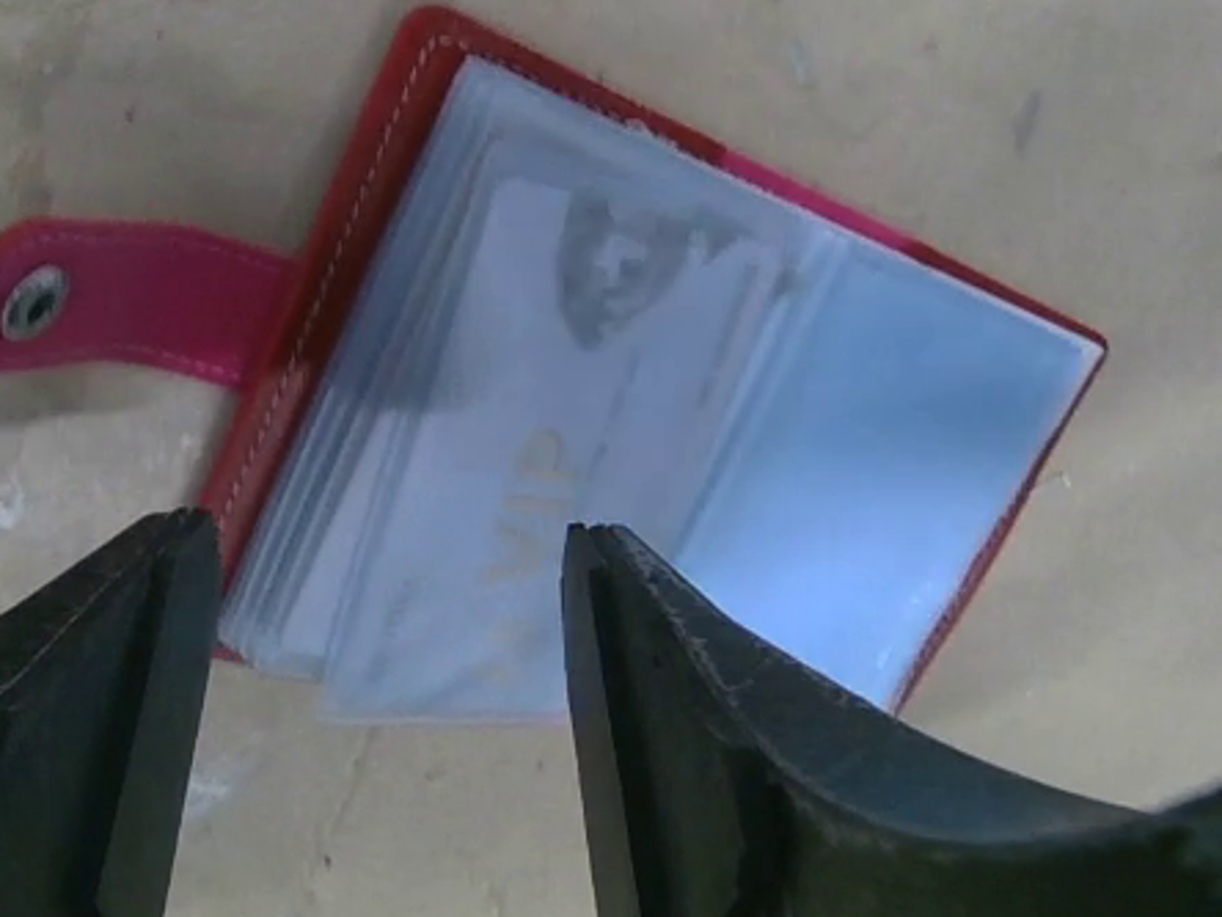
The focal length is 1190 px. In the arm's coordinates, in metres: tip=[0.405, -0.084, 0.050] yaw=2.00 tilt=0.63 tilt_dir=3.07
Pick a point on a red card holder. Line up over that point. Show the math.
Red card holder: at (86, 290)
Where the gripper would land: (335, 469)
Gap right in the picture ≈ -0.033 m
Gap up in the picture ≈ 0.032 m
Picture right, in the arm's axes = (cos(yaw), sin(yaw)) = (cos(2.00), sin(2.00)) = (-0.416, 0.909)
Picture up, in the arm's axes = (-sin(yaw), cos(yaw)) = (-0.909, -0.416)
Move = gap right × picture right + gap up × picture up = -0.033 × (-0.416, 0.909) + 0.032 × (-0.909, -0.416) = (-0.015, -0.043) m
Goal = tip + move = (0.405, -0.084) + (-0.015, -0.043) = (0.390, -0.127) m
Distance to move = √((-0.015)² + (-0.043)²) = 0.046 m
Lined up before moving (within 0.02 m)? 0.046 ≥ 0.02, so no
